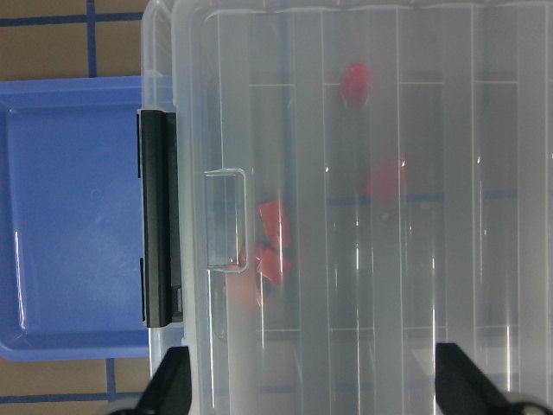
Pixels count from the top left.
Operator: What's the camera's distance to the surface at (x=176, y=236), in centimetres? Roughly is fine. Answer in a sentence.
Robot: The surface at (x=176, y=236) sits 32 centimetres from the camera.
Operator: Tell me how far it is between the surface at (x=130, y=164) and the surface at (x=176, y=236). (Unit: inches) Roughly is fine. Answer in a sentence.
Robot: The distance from the surface at (x=130, y=164) to the surface at (x=176, y=236) is 8 inches.
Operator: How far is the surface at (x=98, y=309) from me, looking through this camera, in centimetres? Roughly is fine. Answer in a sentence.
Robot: Looking through the camera, the surface at (x=98, y=309) is about 50 centimetres away.
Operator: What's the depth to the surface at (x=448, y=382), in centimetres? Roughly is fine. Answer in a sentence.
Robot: The surface at (x=448, y=382) has a depth from the camera of 13 centimetres.
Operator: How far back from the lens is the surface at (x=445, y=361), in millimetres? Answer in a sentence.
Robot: The distance from the camera to the surface at (x=445, y=361) is 134 millimetres.
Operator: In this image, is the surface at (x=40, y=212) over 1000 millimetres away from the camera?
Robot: no
